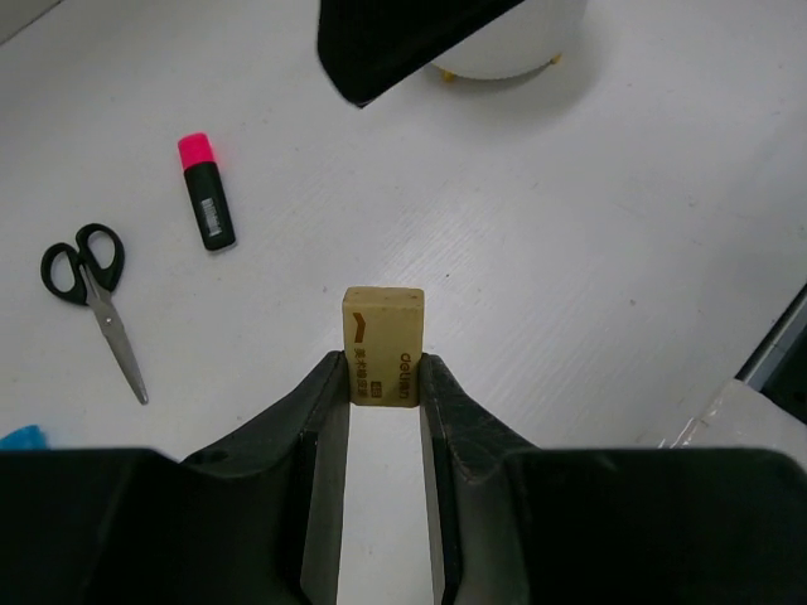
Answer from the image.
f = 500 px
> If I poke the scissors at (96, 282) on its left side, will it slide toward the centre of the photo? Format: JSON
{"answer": "yes"}
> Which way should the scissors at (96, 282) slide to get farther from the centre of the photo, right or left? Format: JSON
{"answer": "left"}
